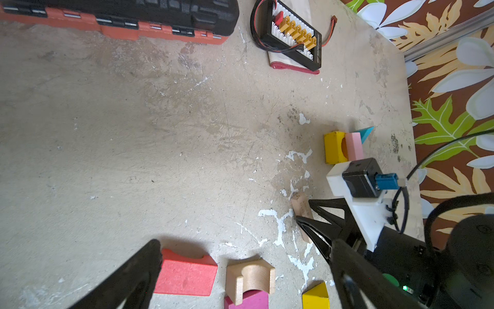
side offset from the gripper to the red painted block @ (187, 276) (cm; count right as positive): -5.9
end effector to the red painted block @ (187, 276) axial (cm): 4.8
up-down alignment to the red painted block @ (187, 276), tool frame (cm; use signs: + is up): -10.2
